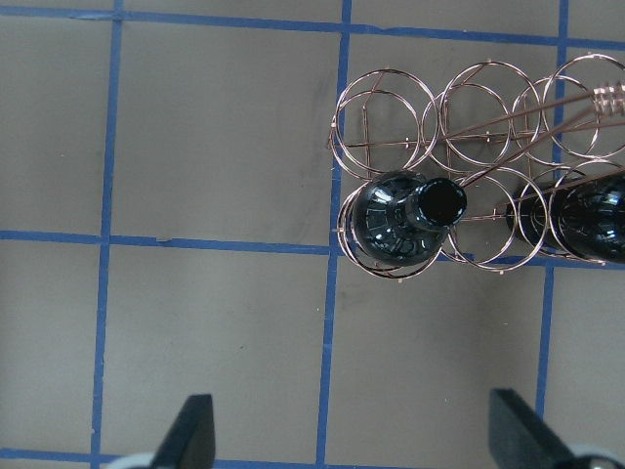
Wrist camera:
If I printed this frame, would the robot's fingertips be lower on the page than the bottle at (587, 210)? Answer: Yes
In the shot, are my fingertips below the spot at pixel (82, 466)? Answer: No
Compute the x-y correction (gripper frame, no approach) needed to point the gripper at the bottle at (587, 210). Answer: Right by 19 cm, up by 6 cm
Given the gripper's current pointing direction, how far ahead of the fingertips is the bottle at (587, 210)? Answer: Approximately 19 cm
